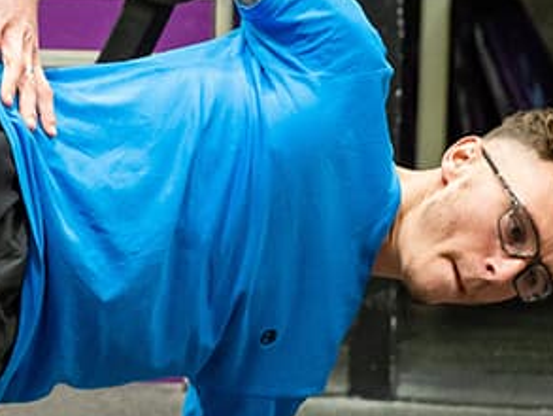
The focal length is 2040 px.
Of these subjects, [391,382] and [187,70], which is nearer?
[187,70]

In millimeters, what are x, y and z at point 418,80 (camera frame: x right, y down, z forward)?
(306, -277, 4503)

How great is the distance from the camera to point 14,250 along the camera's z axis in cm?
200

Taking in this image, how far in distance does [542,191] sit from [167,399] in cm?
227

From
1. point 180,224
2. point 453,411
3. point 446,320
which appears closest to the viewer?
point 180,224

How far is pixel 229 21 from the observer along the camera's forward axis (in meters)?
4.25

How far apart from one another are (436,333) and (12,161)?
335 centimetres

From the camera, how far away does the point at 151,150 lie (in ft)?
6.87

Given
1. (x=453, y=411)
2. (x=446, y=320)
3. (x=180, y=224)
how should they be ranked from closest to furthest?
(x=180, y=224) < (x=453, y=411) < (x=446, y=320)

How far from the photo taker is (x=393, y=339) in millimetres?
4392

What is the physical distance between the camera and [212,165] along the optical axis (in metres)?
2.10

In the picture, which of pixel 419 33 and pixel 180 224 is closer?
pixel 180 224

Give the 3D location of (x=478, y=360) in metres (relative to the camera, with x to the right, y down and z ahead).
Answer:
(0.47, 0.36, 4.85)

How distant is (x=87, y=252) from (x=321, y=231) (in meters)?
0.26

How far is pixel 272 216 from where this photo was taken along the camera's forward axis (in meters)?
2.12

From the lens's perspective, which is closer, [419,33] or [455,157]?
[455,157]

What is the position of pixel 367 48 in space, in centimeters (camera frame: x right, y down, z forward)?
(9, -17, 217)

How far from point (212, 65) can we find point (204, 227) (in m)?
0.19

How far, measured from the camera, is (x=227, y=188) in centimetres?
210

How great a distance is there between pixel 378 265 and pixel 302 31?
27 centimetres

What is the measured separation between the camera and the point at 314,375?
222 centimetres

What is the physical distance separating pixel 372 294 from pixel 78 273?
91.0 inches

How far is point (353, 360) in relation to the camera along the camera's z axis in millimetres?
4378
